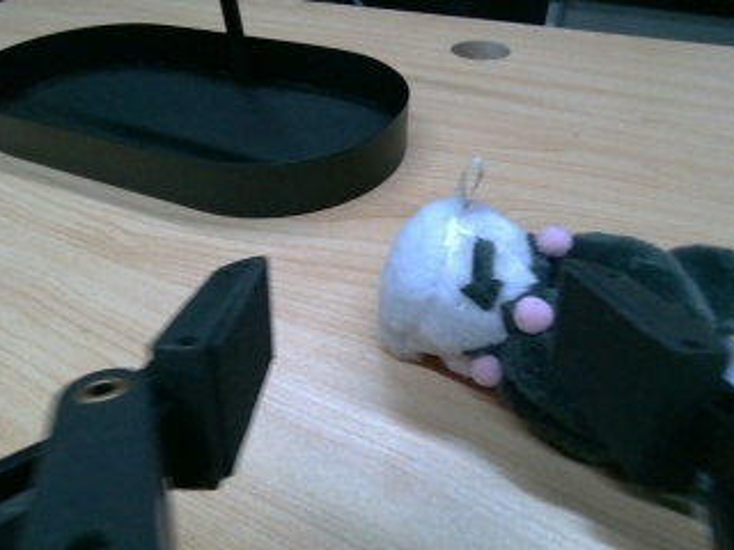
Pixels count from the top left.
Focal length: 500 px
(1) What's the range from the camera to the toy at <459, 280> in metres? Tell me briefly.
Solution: About 0.141m from the camera.
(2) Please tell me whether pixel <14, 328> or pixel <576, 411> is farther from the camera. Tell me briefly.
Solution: Pixel <14, 328> is more distant.
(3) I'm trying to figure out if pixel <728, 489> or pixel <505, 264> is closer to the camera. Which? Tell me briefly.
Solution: Pixel <728, 489> is closer to the camera.
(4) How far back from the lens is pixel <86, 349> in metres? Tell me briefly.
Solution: It's roughly 0.186m from the lens.
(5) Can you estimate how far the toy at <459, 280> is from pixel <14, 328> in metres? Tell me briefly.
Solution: Straight line: 0.174m.
